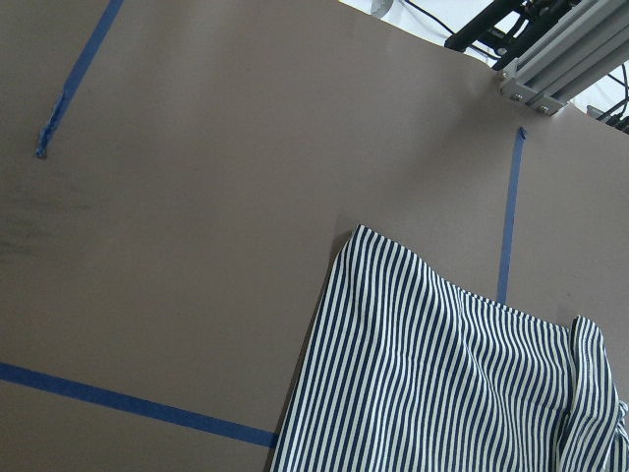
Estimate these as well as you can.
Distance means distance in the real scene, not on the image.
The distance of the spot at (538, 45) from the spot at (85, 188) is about 17 in.
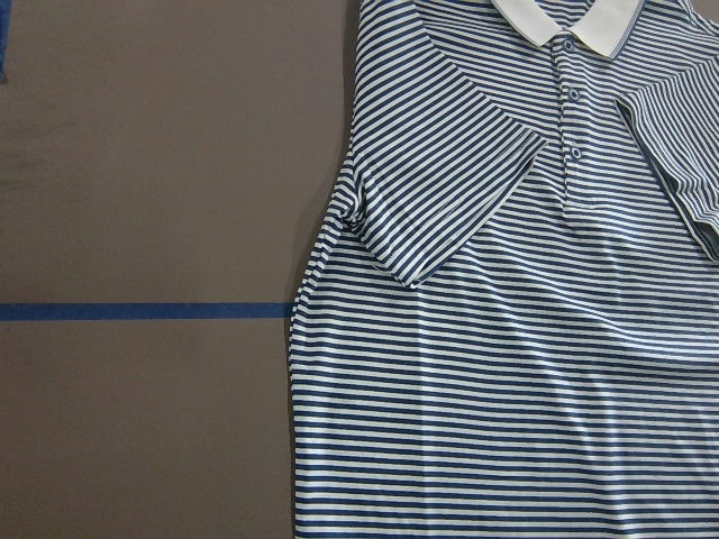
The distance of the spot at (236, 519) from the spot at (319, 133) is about 10 in.
